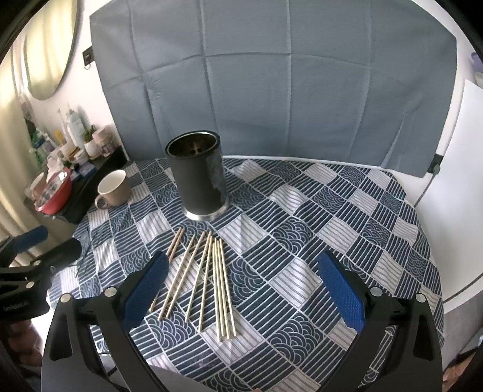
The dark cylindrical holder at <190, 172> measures 9.9 centimeters across.
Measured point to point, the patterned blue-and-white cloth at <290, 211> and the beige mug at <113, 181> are 50.2 centimeters apart.
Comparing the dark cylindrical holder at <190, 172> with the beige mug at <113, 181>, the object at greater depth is the beige mug.
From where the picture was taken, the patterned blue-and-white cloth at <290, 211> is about 41.4 centimeters away.
